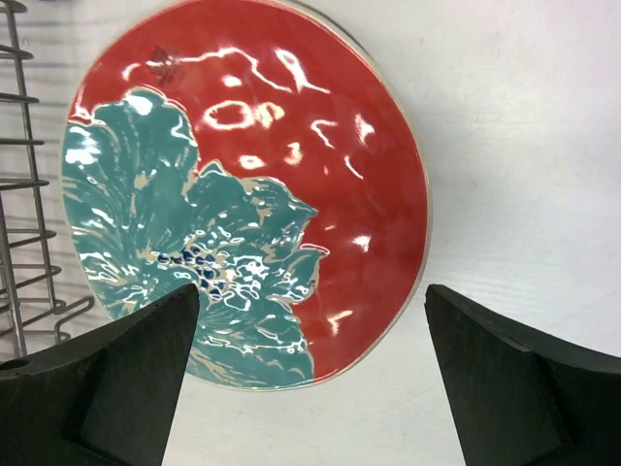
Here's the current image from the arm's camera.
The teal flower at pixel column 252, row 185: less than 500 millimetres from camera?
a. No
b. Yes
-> b
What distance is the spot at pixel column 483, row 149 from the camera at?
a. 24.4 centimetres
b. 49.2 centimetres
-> a
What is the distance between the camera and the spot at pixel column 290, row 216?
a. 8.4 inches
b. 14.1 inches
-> a
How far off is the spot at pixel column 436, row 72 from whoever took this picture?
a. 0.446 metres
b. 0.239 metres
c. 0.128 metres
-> b
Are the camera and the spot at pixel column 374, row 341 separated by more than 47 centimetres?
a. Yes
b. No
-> b
